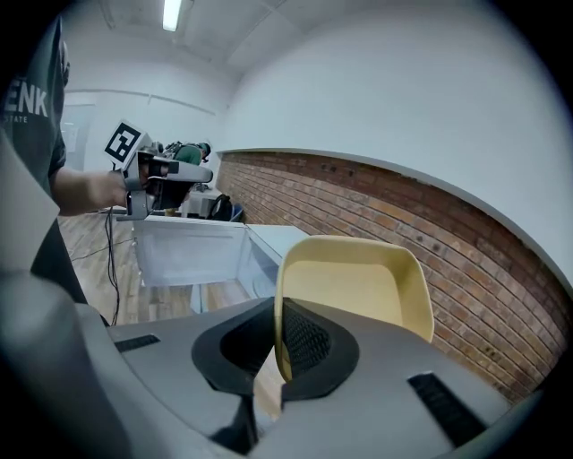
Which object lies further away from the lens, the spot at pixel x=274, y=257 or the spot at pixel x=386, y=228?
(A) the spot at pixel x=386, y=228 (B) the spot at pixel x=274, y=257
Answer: A
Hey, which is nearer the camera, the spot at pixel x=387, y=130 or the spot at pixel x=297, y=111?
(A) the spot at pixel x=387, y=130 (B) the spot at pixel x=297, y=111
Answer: A
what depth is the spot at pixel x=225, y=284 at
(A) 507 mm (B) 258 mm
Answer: A
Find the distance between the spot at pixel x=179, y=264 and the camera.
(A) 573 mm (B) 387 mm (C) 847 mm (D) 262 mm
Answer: B
